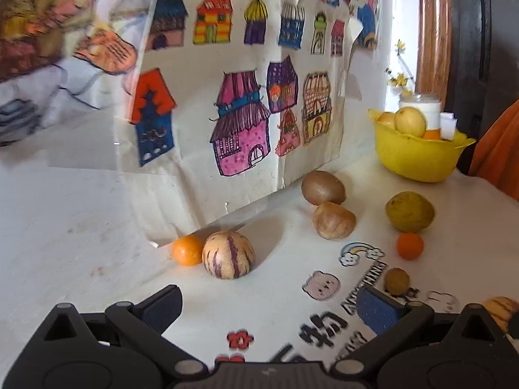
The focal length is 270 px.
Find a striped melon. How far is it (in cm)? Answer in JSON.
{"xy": [228, 254], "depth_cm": 25.2}
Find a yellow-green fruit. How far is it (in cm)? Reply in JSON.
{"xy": [409, 210], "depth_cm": 31.1}
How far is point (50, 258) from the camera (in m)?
0.18
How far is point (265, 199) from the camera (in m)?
0.36
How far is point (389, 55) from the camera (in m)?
0.47
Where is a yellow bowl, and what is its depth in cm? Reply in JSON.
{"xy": [419, 159], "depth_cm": 41.4}
